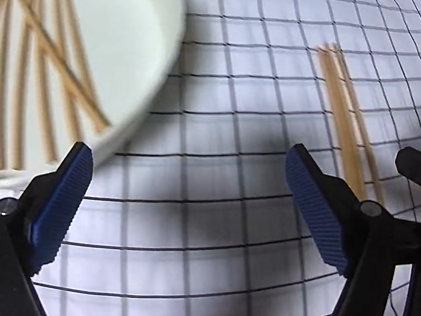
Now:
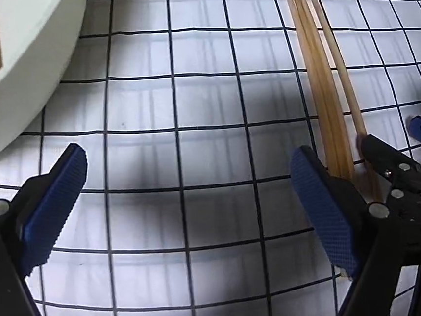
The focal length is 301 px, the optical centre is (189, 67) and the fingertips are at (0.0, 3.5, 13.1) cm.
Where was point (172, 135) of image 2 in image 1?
[235, 159]
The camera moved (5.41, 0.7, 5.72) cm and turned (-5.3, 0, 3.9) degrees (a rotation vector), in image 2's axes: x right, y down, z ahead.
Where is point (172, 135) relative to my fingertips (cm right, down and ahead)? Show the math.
Match in image 1: (235, 159)
Lens distortion: small
Without the rotation = (235, 159) rotated by (5.3, 0, -3.9) degrees = (239, 126)
Parallax in x = 239 − 172 = 67 px
Pixels from centre = 239 − 189 = 50 px
Depth = (focal length × move right − pixels from centre × move ahead) ÷ parallax = (301 × 5.41 − 50 × 5.72) ÷ 67 = (1628.41 − 286) ÷ 67 = 1342.41 ÷ 67 = 20.0 cm
Right of the camera = (x − centre x) × depth ÷ focal length = (172 − 189) × 20.0 ÷ 301 = -1.1 cm
Down from the camera = (y − centre y) × depth ÷ focal length = (135 − 67) × 20.0 ÷ 301 = 4.5 cm
Offset = (right, down, depth) − fingertips = (-1.1, 4.5, 20.0) − (0.0, 3.5, 13.1) = (-1.1, 1.0, 6.9) cm
Between the fingers? no
